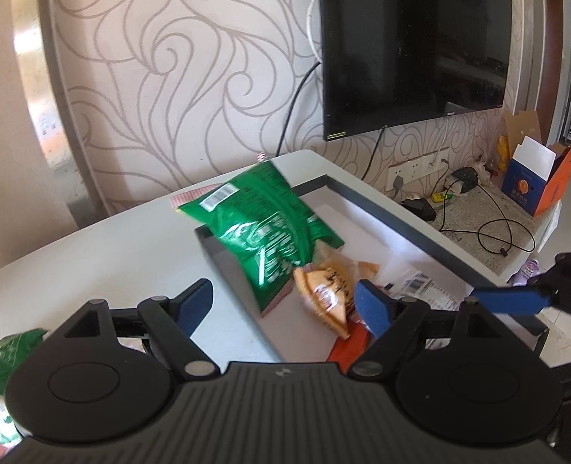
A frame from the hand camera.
<question>Find the distance between the orange nut pack located at (x=323, y=287) and the camera. In centimeters, please. Roughly is fine. Number only.</question>
<answer>21</answer>
<question>Please tell me whether the surface at (x=438, y=64) or the green snack bag located at (x=262, y=223) is farther from the camera.</question>
<answer>surface at (x=438, y=64)</answer>
<question>Please tell me the depth of the dark-rimmed tray located at (x=378, y=210) as seen from the camera. In centimeters, please. Roughly is fine. Number only.</question>
<answer>28</answer>
<question>Which is farther out, the wall-mounted TV located at (x=414, y=51) or the counter located at (x=470, y=210)?</question>
<answer>counter</answer>
<question>So which is further, the surface at (x=250, y=54) or the red pack located at (x=346, y=344)?</question>
<answer>surface at (x=250, y=54)</answer>
<question>what depth is the white table located at (x=95, y=261) at
In centimeters, please. Roughly is fine. Number only.</question>
<answer>30</answer>
<question>Depth estimate for the surface at (x=402, y=355), please. In centimeters, please. Roughly is fine. Number only.</question>
<answer>6</answer>
<question>between the surface at (x=501, y=290) and the surface at (x=308, y=78) which is further from camera</question>
<answer>surface at (x=308, y=78)</answer>
